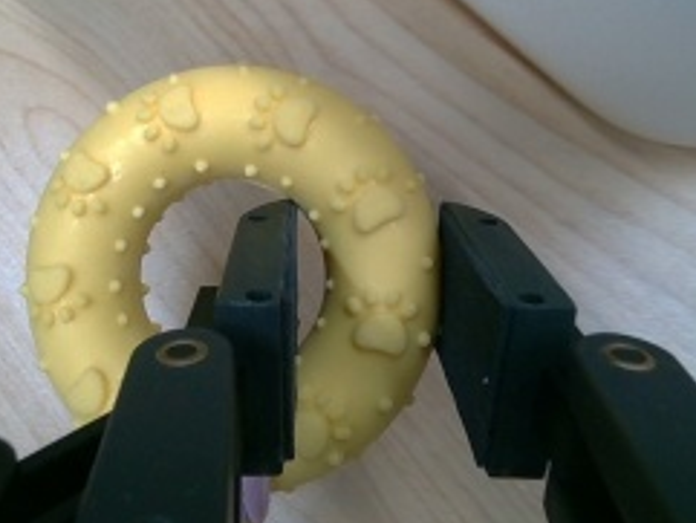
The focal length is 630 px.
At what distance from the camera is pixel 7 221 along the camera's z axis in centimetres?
14.7

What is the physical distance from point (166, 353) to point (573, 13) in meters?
0.10

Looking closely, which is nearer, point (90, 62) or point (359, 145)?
point (359, 145)

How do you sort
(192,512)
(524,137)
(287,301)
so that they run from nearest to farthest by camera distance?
1. (192,512)
2. (287,301)
3. (524,137)

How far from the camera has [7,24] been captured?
0.510ft

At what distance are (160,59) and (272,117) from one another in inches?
2.94

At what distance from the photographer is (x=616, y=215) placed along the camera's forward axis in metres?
0.14

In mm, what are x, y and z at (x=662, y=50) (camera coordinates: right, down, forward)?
(54, -36, 108)

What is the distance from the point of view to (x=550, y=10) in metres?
0.12

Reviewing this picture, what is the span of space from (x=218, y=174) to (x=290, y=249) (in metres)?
0.02

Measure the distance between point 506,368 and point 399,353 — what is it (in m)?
0.02

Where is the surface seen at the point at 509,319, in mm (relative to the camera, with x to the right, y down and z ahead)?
(19, 7, 75)

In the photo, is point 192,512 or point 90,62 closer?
point 192,512

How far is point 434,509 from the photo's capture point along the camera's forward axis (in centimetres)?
13.5

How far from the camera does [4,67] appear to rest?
153 millimetres

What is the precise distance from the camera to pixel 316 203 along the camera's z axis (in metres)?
0.10

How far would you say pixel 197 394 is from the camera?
65mm

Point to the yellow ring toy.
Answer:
[365,241]
